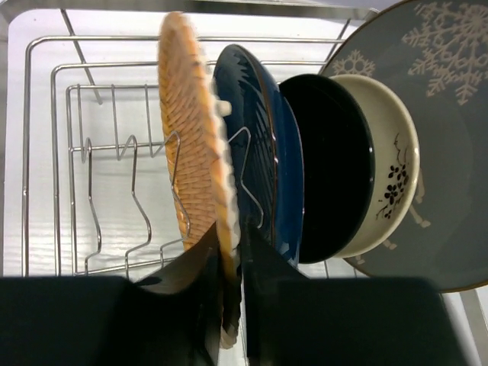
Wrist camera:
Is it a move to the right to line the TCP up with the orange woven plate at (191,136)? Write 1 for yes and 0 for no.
0

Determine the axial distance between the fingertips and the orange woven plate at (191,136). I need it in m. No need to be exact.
0.06 m

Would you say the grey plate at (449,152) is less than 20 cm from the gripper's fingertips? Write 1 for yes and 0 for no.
1

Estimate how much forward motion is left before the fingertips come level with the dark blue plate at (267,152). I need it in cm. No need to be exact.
4 cm

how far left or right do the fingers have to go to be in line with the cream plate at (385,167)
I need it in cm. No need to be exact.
11 cm to the right

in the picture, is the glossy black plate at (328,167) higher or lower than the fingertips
higher

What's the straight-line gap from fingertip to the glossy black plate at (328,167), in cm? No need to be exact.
9 cm

